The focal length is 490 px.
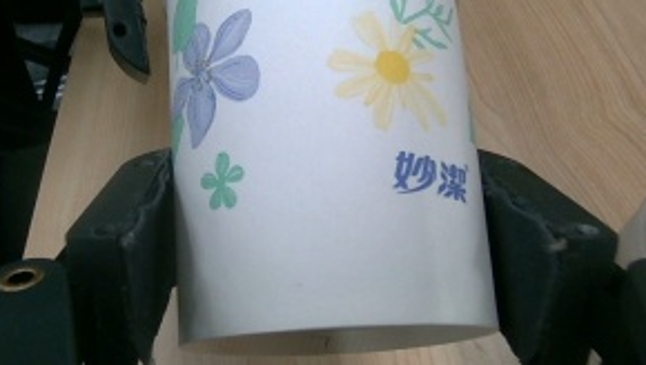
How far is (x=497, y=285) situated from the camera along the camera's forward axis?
0.274ft

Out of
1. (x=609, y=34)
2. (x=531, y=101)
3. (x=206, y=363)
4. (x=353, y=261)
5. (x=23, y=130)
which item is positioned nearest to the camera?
(x=353, y=261)

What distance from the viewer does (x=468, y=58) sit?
0.282 m

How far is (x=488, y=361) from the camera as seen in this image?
19.2 centimetres

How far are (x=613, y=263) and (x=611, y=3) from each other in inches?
11.15

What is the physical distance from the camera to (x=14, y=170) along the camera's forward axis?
0.324 m

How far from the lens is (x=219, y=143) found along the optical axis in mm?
74

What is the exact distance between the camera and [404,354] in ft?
0.645

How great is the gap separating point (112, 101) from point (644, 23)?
317 millimetres

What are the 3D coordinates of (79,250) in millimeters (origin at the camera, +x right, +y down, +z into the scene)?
(-33, 9, 63)

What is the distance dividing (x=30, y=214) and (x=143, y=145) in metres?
0.096

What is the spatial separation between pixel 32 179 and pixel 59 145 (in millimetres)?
59

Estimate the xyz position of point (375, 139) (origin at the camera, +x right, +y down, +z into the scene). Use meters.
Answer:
(0.007, -0.006, 0.071)

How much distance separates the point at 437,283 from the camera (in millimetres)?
70

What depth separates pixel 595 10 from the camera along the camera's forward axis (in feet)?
0.957

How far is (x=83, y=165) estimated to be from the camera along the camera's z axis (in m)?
0.272

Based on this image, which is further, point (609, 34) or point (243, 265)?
point (609, 34)

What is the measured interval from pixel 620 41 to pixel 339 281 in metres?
0.280

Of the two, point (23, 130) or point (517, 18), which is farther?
point (23, 130)

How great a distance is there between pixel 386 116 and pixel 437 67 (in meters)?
0.015

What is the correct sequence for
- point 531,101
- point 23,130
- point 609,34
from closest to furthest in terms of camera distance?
1. point 531,101
2. point 609,34
3. point 23,130

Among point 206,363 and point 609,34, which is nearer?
point 206,363

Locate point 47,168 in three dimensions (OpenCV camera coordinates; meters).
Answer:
(-0.164, -0.008, 0.273)
